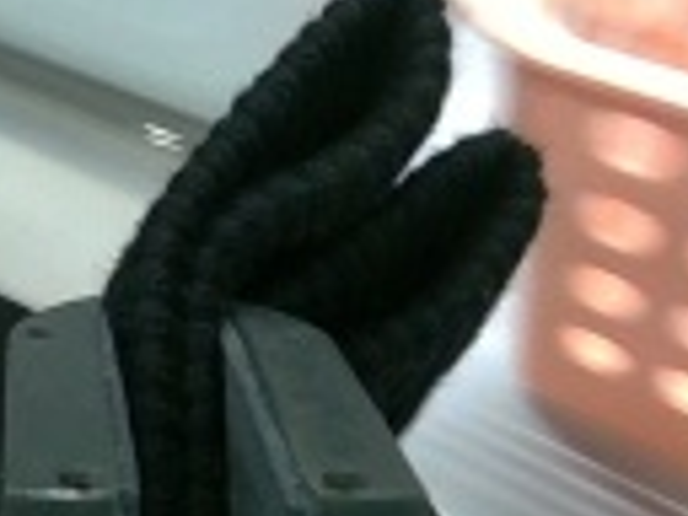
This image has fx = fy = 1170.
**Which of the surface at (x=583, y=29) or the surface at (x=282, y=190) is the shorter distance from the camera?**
the surface at (x=282, y=190)

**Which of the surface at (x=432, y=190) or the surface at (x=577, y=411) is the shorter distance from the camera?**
the surface at (x=432, y=190)

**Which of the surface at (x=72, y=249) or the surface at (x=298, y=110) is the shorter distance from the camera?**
the surface at (x=298, y=110)

